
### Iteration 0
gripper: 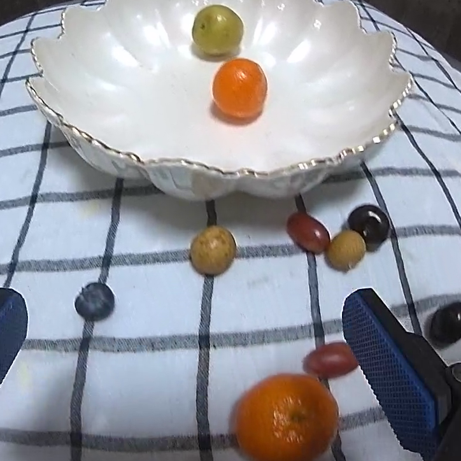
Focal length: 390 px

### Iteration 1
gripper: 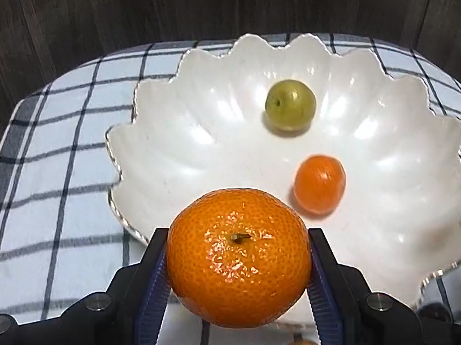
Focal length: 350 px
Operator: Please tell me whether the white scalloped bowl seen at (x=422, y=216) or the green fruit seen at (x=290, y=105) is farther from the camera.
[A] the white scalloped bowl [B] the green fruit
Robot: B
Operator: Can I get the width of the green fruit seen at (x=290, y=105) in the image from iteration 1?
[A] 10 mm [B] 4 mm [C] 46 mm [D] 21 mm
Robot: C
